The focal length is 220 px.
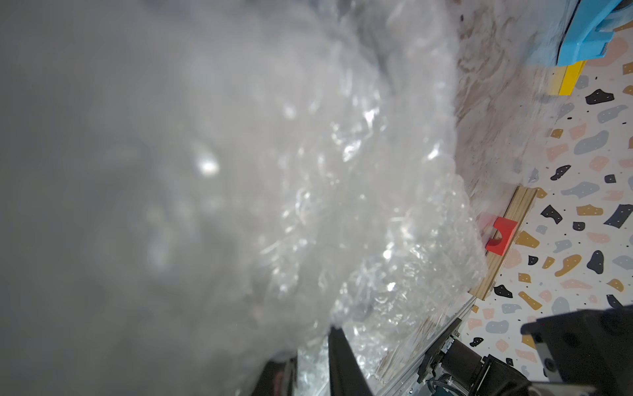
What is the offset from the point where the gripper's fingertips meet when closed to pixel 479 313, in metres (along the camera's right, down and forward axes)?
(0.494, 0.258, 0.561)

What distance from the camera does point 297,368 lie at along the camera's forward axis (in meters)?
0.085

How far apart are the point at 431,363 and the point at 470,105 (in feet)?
1.468

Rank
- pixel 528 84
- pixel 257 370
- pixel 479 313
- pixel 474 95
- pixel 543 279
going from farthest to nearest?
1. pixel 479 313
2. pixel 543 279
3. pixel 528 84
4. pixel 474 95
5. pixel 257 370

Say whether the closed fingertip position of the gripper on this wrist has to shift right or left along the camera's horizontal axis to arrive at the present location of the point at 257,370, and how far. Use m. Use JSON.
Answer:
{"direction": "left", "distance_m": 0.019}

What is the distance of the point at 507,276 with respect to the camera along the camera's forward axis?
61.8 cm

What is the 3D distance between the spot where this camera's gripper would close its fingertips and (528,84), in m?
0.327

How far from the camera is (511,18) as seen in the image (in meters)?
0.157

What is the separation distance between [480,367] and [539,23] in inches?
20.18

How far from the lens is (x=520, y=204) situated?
17.58 inches

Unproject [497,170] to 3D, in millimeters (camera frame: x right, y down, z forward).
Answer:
(235, -38, 282)

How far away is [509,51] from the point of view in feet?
0.573

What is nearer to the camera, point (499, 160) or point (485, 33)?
point (485, 33)

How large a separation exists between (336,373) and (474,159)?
0.704 ft

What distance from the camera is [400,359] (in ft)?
0.969

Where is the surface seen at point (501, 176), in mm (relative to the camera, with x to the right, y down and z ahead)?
(264, -33, 310)

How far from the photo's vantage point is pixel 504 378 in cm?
38.3

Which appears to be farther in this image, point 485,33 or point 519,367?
point 519,367

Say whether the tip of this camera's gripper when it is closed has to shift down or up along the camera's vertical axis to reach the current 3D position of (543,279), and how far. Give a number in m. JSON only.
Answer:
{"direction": "down", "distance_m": 0.137}

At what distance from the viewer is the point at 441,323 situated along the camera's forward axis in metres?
0.398

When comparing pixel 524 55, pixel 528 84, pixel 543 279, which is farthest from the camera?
pixel 543 279

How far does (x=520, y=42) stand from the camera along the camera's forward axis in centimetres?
18.2

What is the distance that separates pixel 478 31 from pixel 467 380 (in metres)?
0.543

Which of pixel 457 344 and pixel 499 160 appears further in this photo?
pixel 457 344

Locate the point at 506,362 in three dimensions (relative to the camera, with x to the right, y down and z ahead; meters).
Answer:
(0.540, 0.418, 0.614)

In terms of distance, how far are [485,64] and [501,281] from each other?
0.697 m

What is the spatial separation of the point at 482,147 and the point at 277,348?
0.767 ft
